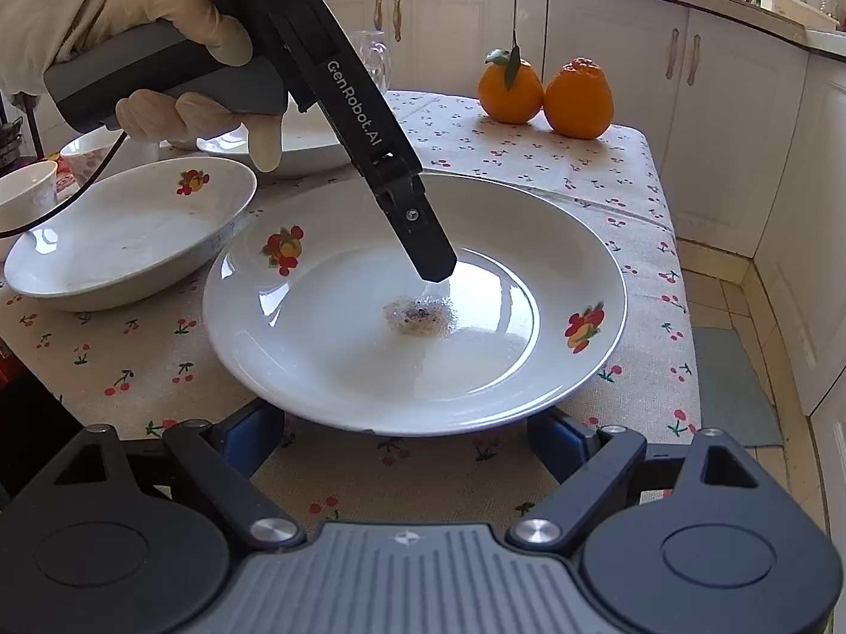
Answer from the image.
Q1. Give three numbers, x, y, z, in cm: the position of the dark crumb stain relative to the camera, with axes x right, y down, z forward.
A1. (0.5, 0.7, 18.4)

